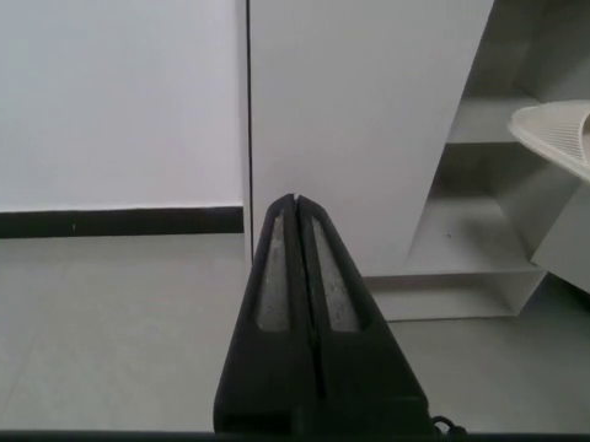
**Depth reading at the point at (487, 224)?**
roughly 82.9 cm

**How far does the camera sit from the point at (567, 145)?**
roughly 41.2 cm

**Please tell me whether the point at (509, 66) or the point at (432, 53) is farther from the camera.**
the point at (509, 66)

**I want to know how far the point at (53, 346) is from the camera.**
roughly 70.7 cm

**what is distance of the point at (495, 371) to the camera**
roughly 77.3 cm

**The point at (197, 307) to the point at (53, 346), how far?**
roughly 27.8 cm

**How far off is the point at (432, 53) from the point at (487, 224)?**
roughly 46.1 cm

